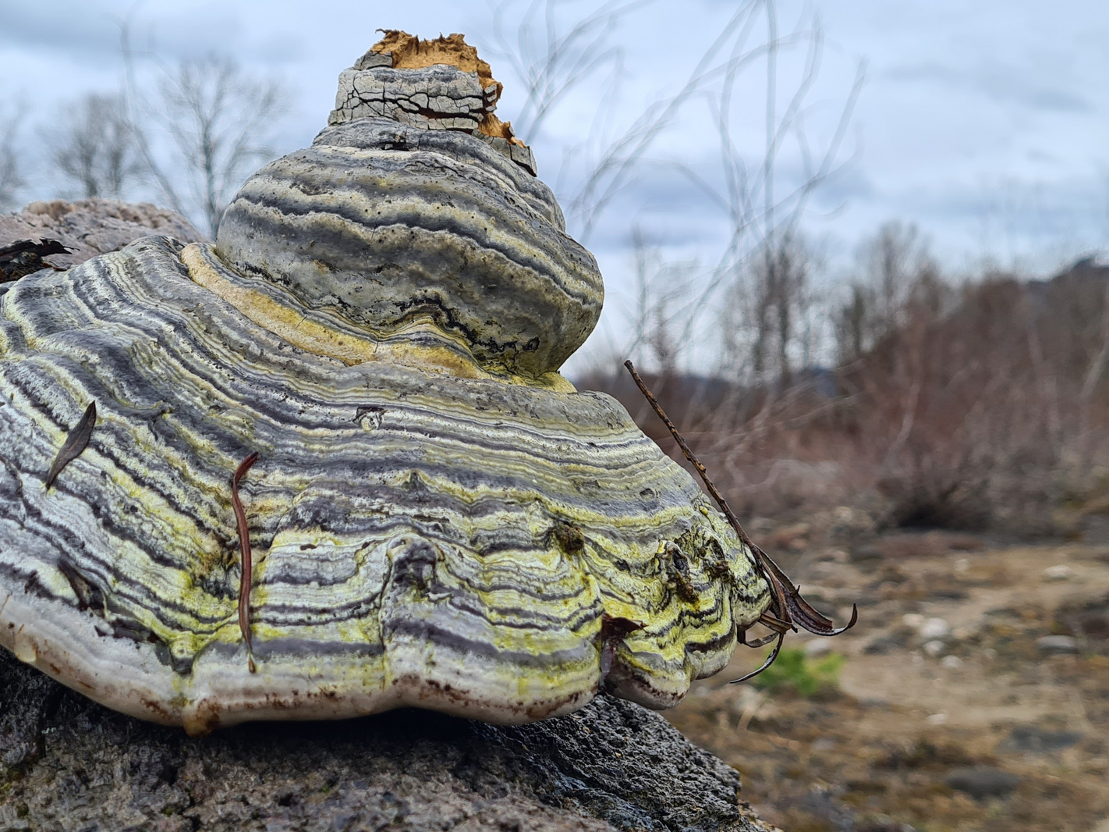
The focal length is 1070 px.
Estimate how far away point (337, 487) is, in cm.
17.6
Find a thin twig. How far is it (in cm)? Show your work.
Position in the image: (778, 581)
Edges: (632, 364), (816, 634)
Apparent span = sqrt((816 - 632)^2 + (634 - 364)^2) = 327 px
Real span ≈ 6.8 cm
Distance = focal length * real span / apparent span = 1070 * 6.8 / 327 = 22.3 cm
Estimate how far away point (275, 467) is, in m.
0.18
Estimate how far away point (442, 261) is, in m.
0.21
